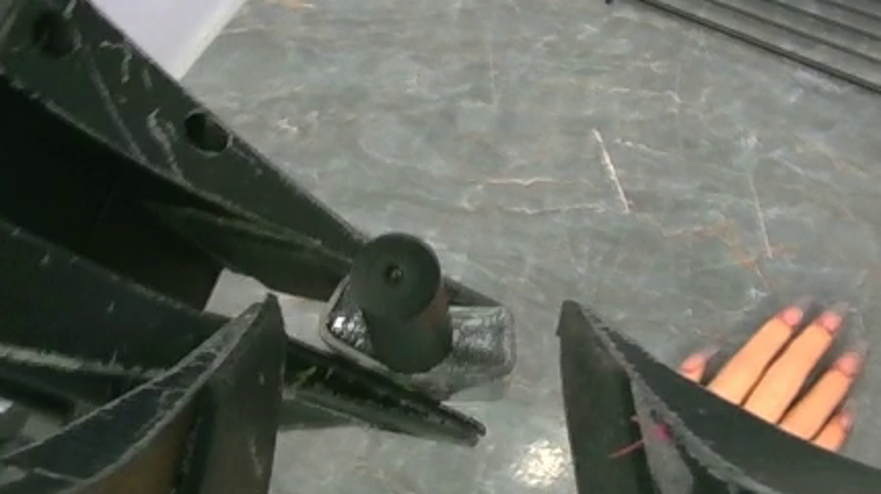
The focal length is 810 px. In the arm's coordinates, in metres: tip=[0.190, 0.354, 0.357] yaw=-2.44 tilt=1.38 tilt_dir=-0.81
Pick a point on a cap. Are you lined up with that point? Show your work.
Cap: pixel (396, 283)
Where the gripper would land, going straight down: (422, 324)
Offset right in the picture ≈ 0.002 m
Offset up in the picture ≈ -0.001 m
Picture right, in the arm's axes = (cos(yaw), sin(yaw)) = (cos(-2.44), sin(-2.44)) = (-0.764, -0.645)
Picture up, in the arm's axes = (-sin(yaw), cos(yaw)) = (0.645, -0.764)
Move = offset right × picture right + offset up × picture up = 0.002 × (-0.764, -0.645) + (-0.001) × (0.645, -0.764) = (-0.002, -0.001) m
Goal = tip + move = (0.190, 0.354) + (-0.002, -0.001) = (0.188, 0.353) m
Length of the move = √((-0.002)² + (-0.001)²) = 0.002 m
Lined up (within 0.02 m)? 0.002 < 0.02, so yes
